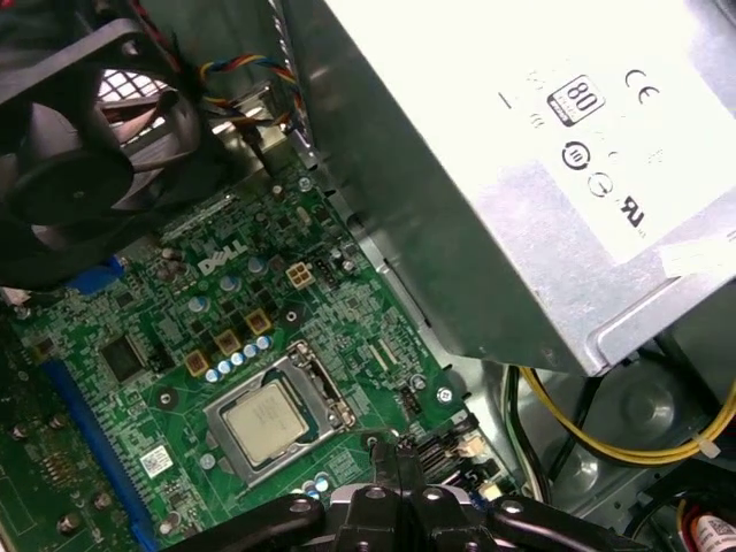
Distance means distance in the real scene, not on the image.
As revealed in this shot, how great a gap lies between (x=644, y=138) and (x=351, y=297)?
0.160 metres

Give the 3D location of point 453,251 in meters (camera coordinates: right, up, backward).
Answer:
(0.024, 0.009, -0.130)

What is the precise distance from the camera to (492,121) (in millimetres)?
101

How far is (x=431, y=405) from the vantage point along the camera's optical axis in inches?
9.10

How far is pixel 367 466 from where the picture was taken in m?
0.226

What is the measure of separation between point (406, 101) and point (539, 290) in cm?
5.1

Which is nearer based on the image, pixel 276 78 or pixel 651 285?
pixel 651 285

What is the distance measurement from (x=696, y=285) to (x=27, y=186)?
0.173 metres

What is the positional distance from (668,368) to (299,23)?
0.813 ft

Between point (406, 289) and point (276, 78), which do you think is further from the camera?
point (406, 289)

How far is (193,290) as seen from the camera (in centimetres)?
23.7

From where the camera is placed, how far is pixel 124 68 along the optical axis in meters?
0.111

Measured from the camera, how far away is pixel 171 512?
8.69 inches

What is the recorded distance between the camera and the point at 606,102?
102mm

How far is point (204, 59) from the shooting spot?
16.9 centimetres

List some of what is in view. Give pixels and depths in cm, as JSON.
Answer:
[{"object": "green motherboard", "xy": [174, 380], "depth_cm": 23.0}, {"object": "grey power-supply box", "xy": [518, 174], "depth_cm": 10.0}, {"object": "cpu", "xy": [266, 421], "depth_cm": 22.3}]

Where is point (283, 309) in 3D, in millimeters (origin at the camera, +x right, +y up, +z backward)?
(-44, -15, -236)

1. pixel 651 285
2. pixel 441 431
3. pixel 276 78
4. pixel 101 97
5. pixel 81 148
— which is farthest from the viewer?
pixel 441 431
